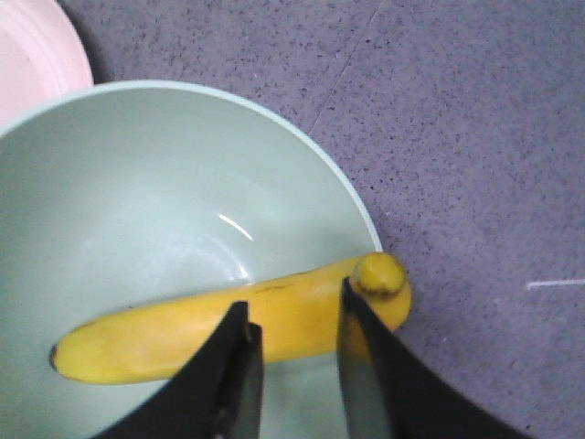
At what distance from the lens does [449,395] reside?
71 mm

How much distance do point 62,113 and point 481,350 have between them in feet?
1.01

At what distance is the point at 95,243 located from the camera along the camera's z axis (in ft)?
0.82

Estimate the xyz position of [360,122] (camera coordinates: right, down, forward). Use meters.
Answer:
(0.053, -0.064, 0.334)

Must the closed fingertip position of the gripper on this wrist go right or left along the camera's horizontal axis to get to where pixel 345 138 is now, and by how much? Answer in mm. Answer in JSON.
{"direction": "right", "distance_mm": 37}

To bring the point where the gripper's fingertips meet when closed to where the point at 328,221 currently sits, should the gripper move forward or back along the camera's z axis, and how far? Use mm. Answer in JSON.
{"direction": "forward", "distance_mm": 118}

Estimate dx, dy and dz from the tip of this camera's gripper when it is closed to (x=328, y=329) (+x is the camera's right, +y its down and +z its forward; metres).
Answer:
(0.014, 0.019, 0.075)

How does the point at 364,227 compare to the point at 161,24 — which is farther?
the point at 161,24

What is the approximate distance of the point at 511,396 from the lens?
33.0cm

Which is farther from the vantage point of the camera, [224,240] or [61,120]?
[224,240]

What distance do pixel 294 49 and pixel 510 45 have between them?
7.76 inches

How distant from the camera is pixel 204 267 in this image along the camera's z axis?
0.27 metres

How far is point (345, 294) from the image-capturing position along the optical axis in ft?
0.40

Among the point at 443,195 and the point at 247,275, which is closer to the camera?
the point at 247,275

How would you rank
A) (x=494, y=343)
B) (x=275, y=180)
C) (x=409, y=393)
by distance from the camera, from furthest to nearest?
(x=494, y=343) → (x=275, y=180) → (x=409, y=393)

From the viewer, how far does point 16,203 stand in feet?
0.68

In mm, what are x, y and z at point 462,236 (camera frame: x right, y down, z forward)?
(131, 21, 343)

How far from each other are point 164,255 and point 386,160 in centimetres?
17.3

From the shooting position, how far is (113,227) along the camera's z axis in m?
0.25

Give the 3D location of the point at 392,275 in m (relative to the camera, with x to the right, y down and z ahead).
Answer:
(0.033, 0.021, 0.145)

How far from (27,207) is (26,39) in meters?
0.12

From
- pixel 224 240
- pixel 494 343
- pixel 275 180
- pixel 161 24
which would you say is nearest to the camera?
pixel 275 180

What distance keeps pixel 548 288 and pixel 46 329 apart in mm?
350

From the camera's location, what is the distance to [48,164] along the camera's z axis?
20.6cm

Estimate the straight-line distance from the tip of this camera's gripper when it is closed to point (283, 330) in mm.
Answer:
92

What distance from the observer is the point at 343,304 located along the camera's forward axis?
0.11 meters
